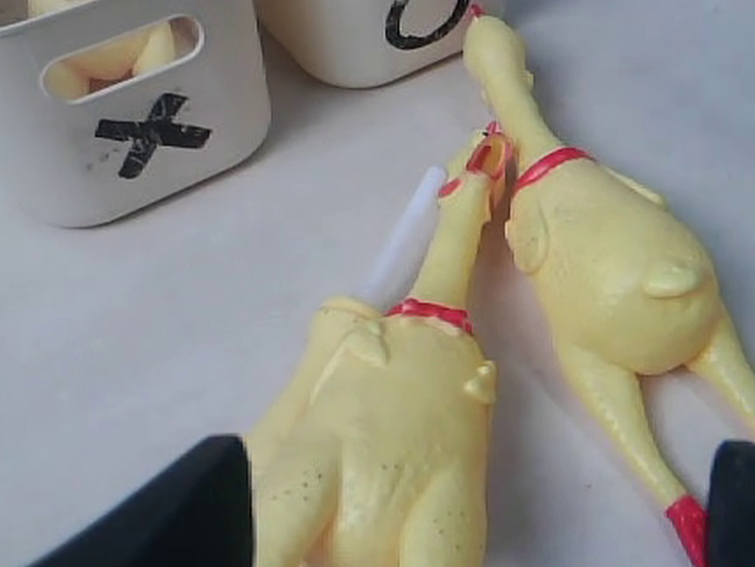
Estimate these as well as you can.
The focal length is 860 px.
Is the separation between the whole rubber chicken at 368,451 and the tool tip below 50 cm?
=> yes
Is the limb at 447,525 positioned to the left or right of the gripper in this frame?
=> left
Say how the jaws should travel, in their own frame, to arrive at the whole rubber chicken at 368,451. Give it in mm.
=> 42 left, 110 down and 185 forward
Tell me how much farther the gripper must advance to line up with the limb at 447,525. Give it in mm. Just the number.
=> 166
